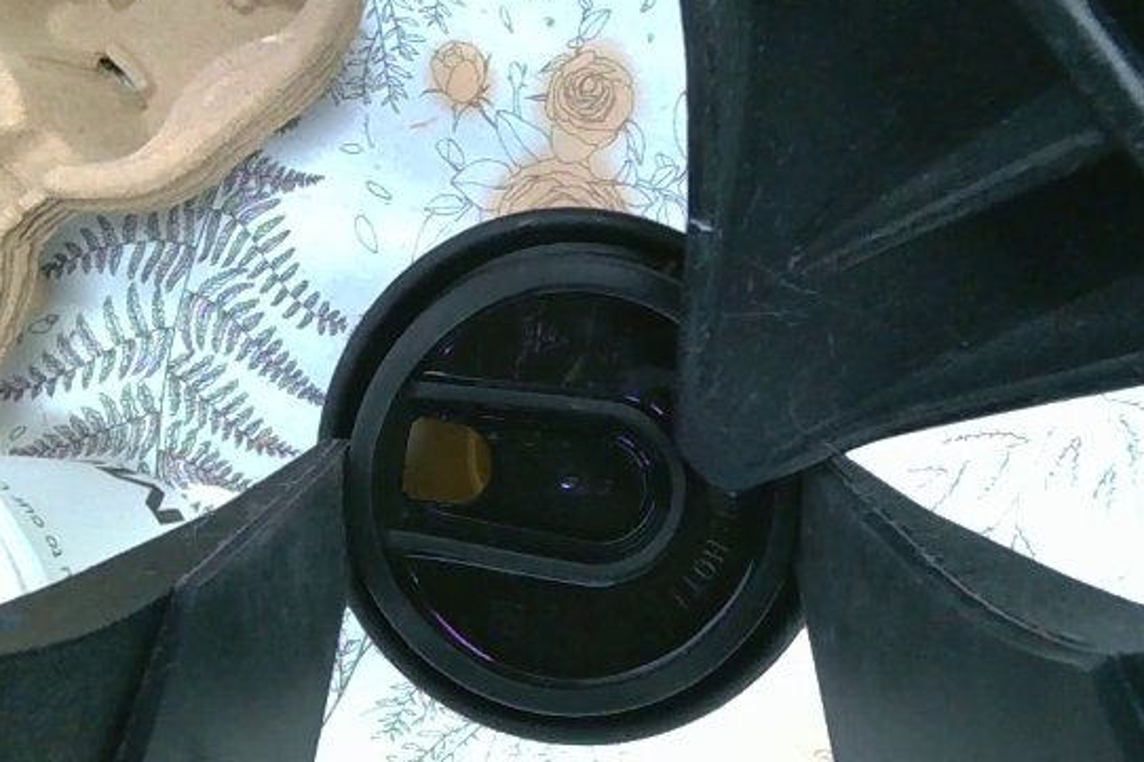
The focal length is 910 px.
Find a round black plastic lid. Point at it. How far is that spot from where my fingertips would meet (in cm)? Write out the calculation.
Where the fingertips would meet: pixel (580, 447), depth ≈ 14.9 cm
Round black plastic lid: pixel (573, 598), depth ≈ 14.0 cm
Forward = object depth - fingertip depth = 14.0 - 14.9 = -0.9 cm
Right of the fingertips ≈ -0.1 cm
Down from the fingertips ≈ 2.2 cm
Distance = √(forward² + right² + down²) = √((-0.9)² + (-0.1)² + 2.2²) = 2.4 cm
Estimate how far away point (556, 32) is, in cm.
27.5
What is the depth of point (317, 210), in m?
0.270
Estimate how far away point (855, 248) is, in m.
0.103
